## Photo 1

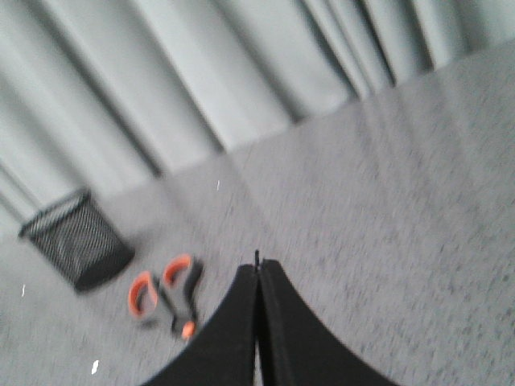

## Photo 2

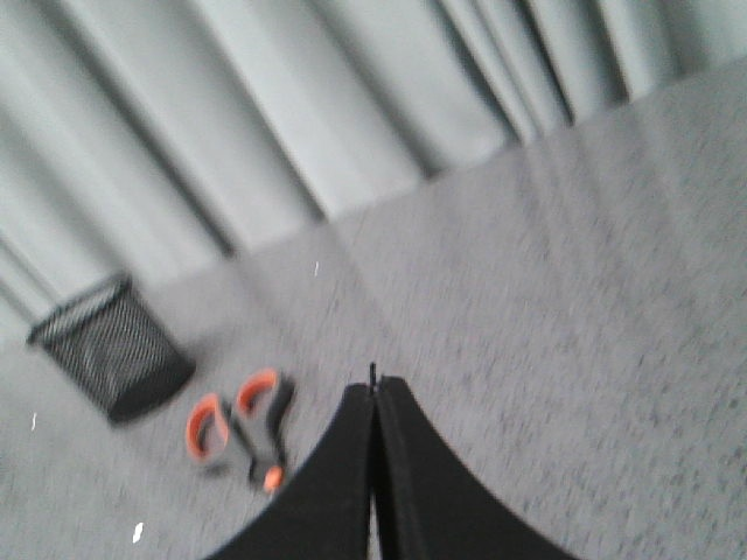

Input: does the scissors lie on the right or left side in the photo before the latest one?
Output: left
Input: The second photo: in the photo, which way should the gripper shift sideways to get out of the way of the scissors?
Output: right
